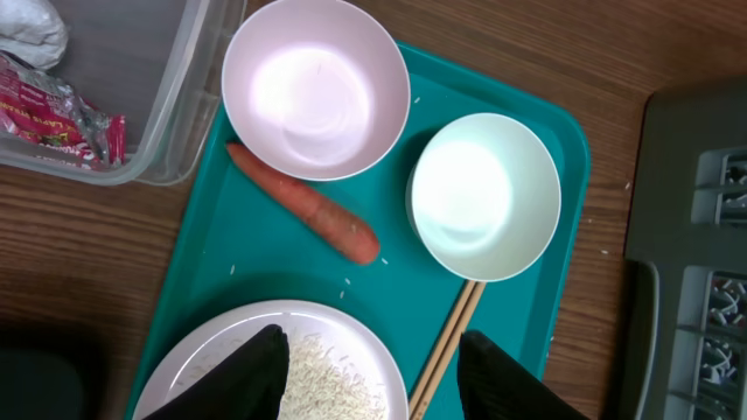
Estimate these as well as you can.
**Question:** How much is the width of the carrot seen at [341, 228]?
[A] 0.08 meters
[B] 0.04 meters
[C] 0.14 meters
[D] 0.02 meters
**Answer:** D

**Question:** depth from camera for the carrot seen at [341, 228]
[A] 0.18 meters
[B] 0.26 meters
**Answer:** B

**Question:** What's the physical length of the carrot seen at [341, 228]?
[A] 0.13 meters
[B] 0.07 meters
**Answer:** A

